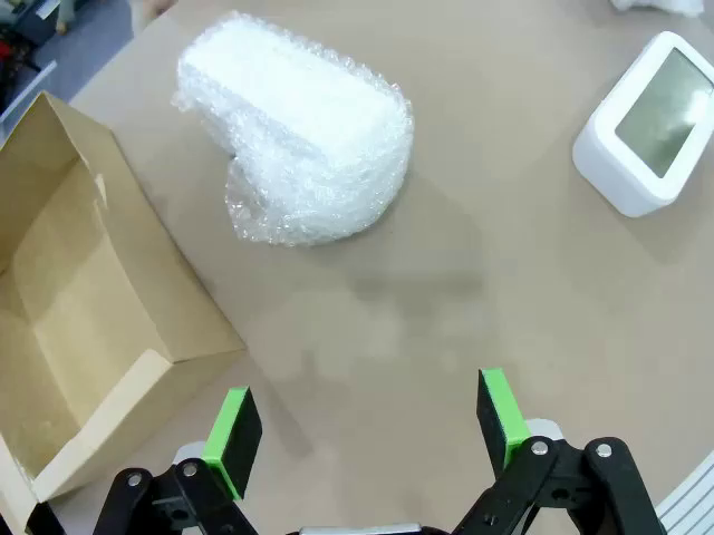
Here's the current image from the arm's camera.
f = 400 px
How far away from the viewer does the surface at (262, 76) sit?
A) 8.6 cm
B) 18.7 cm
B) 18.7 cm
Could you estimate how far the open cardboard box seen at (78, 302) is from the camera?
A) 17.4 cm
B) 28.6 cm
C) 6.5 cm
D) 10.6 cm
B) 28.6 cm
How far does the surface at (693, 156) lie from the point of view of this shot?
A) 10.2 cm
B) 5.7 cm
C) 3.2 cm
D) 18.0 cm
D) 18.0 cm
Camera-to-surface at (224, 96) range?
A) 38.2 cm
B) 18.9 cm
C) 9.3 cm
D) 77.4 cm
B) 18.9 cm
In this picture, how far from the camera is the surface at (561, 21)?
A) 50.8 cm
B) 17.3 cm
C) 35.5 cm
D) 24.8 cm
D) 24.8 cm
